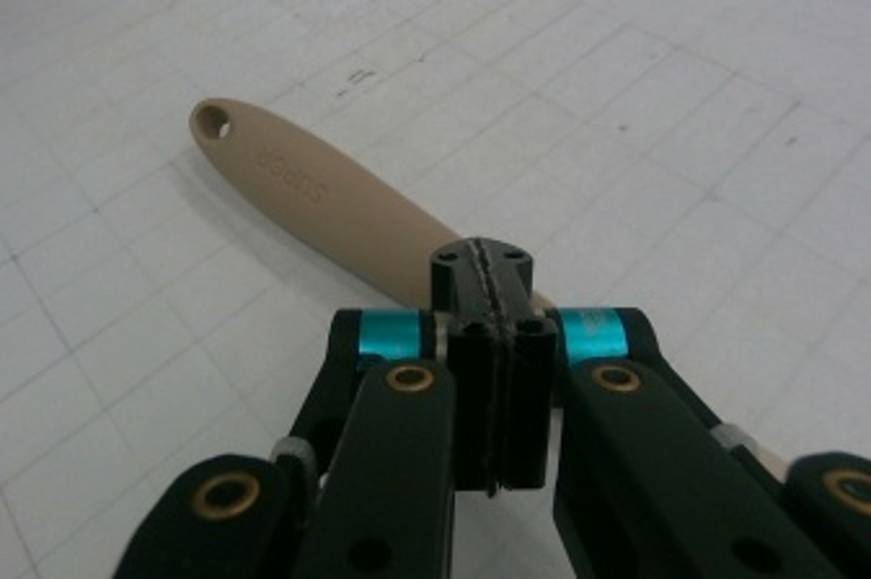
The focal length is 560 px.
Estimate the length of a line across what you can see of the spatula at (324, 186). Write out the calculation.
Real size: about 2.5 cm
Edge pixels: (292, 235), (345, 155)
Apparent size = sqrt((345 - 292)^2 + (235 - 155)^2) = 96 px
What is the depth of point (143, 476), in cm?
11.5
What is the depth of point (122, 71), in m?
0.194
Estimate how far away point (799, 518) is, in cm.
5.4
